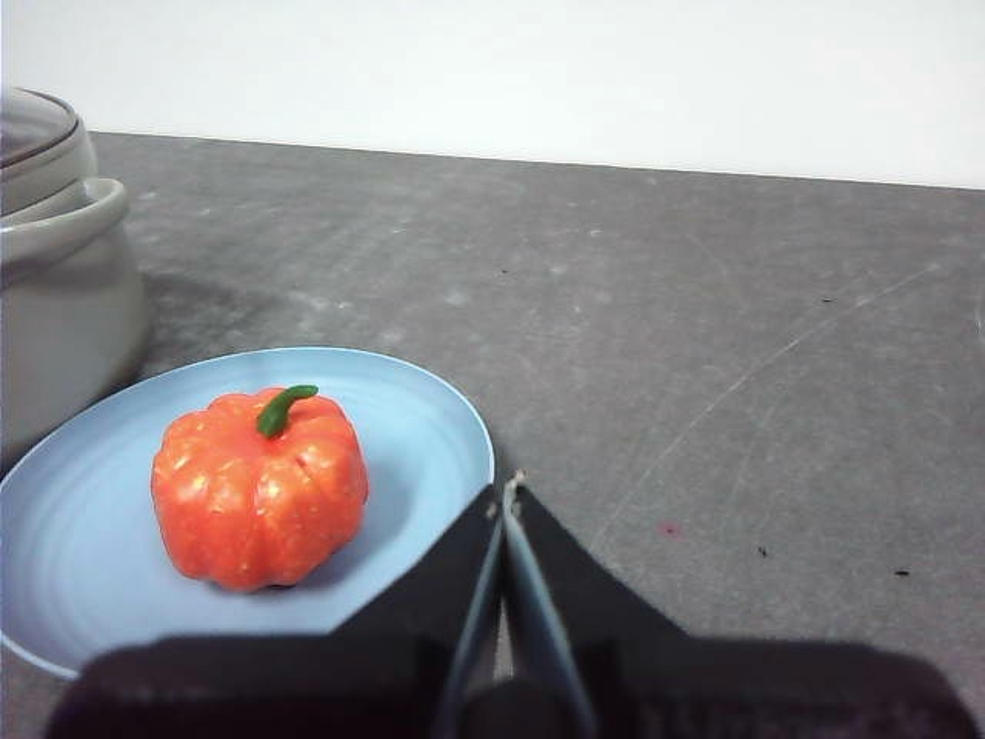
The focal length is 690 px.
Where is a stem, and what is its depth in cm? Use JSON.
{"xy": [271, 419], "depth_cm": 25.6}
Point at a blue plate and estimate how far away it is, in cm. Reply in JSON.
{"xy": [94, 585], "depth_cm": 26.6}
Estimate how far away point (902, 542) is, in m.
0.289
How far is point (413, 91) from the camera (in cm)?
74.6
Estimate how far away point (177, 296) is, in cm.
47.7
